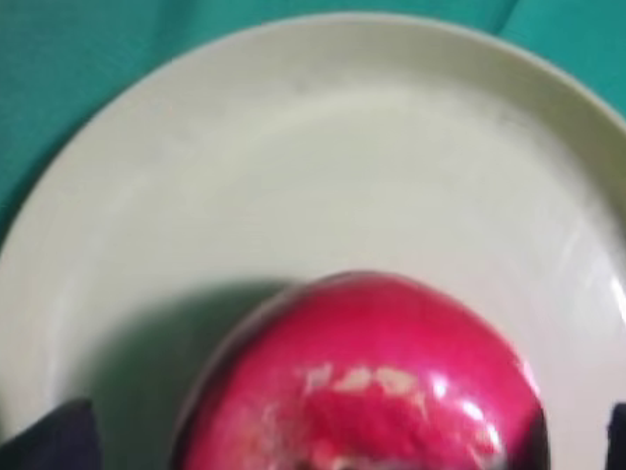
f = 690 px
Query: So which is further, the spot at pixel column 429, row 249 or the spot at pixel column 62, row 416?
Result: spot at pixel column 429, row 249
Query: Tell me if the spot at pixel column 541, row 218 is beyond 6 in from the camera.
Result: Yes
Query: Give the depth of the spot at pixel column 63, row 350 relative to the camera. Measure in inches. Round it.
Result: 7
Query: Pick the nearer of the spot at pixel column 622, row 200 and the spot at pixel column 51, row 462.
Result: spot at pixel column 51, row 462
